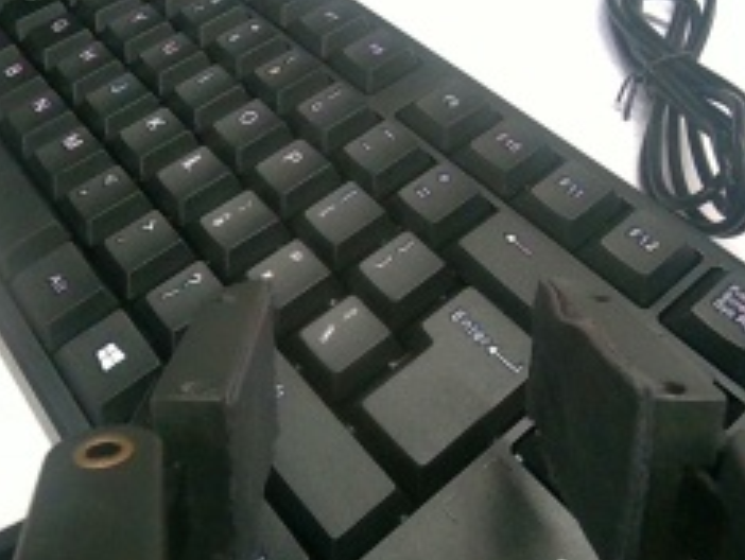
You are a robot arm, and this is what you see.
**Question:** Does the Enter key at (x=440, y=408) measure less than 5 cm from side to side?
**Answer:** Yes

**Question:** What length does the Enter key at (x=440, y=408) have?
**Answer:** 3.6 cm

**Question:** distance camera the black keyboard at (x=173, y=128)
**Answer:** 17.1 cm

**Question:** Camera-to-Enter key at (x=440, y=408) range?
**Answer:** 12.5 cm

